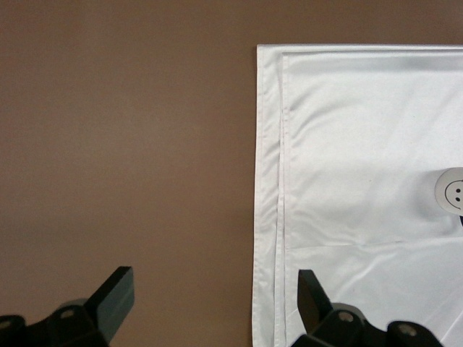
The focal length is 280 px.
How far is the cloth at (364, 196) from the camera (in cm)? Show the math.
Real size ≈ 33.6 cm
Endpoints: (255, 196), (433, 196)
Size in the image = 433 - 255 = 178 px
Distance = focal length × real size / size in the image = 280 × 33.6 / 178 = 52.9 cm
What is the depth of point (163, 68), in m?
0.496
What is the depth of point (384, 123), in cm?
50.9
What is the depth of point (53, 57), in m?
0.490
